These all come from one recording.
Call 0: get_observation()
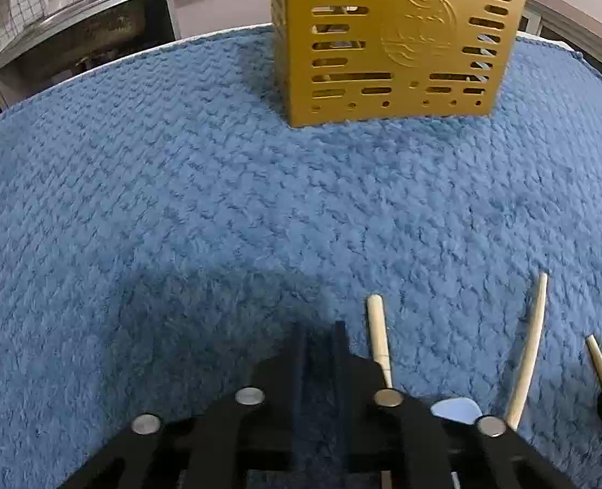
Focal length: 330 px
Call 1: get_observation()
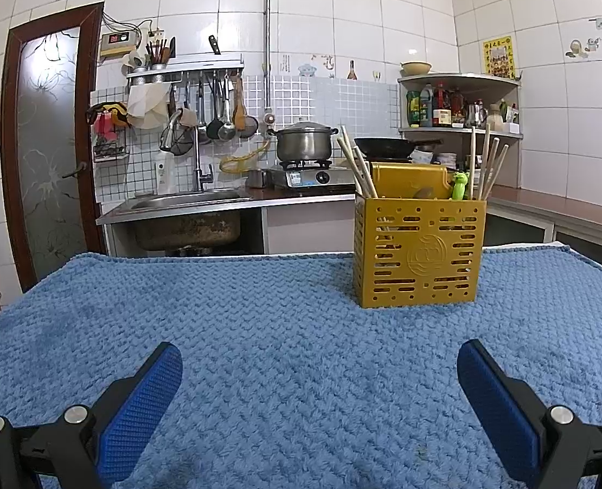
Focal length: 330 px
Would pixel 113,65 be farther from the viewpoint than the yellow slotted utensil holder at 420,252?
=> Yes
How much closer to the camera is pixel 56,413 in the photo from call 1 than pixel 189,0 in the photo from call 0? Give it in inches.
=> 21.8 in
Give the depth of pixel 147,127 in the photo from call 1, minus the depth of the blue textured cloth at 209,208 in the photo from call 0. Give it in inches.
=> 48.3 in
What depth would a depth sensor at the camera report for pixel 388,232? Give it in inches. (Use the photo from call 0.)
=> 6.0 in
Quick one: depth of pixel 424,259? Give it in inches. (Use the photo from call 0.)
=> 5.6 in
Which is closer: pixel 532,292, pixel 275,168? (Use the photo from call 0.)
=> Pixel 532,292
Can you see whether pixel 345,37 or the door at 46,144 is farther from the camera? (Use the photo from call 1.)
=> Pixel 345,37
